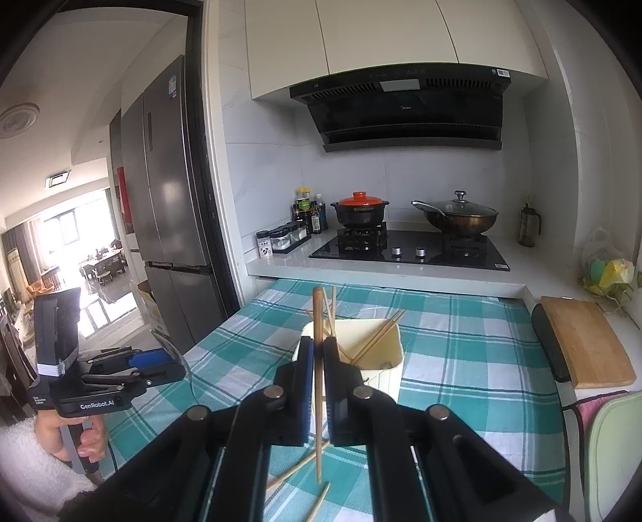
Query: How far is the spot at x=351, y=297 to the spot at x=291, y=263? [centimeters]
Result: About 29.8 cm, straight-line.
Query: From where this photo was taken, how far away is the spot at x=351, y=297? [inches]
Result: I'd estimate 29.6 in.
